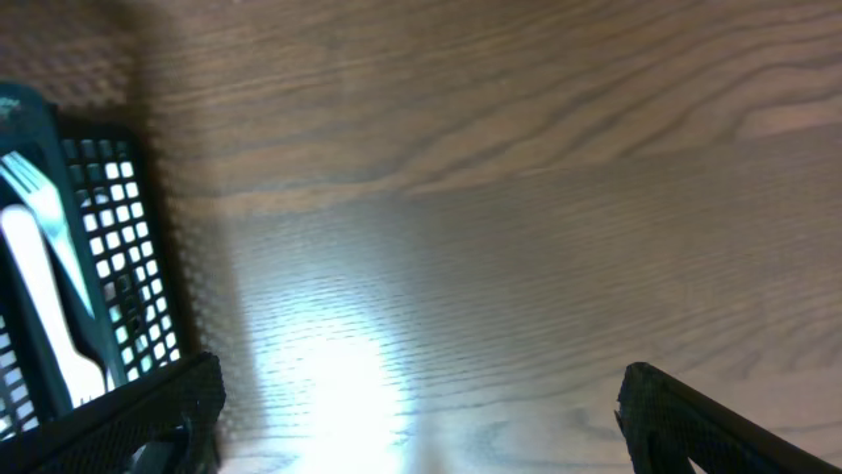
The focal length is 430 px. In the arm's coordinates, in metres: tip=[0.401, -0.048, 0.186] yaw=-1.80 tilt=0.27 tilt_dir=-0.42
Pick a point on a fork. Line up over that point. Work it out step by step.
Fork: at (33, 186)
Where the gripper would land: (403, 239)
Error right in the image ≈ -0.232 m
Error up in the image ≈ 0.036 m
Image right, in the arm's axes = (cos(yaw), sin(yaw)) = (cos(-1.80), sin(-1.80)) = (-0.227, -0.974)
Image up, in the arm's axes = (-sin(yaw), cos(yaw)) = (0.974, -0.227)
Move = error right * image right + error up * image up = -0.232 * (-0.227, -0.974) + 0.036 * (0.974, -0.227) = (0.088, 0.218) m
Goal = tip + move = (0.401, -0.048) + (0.088, 0.218) = (0.489, 0.170) m
Length of the move = sqrt(0.088^2 + 0.218^2) = 0.235 m
Already lined up (within 0.02 m)? 0.235 >= 0.02, so no
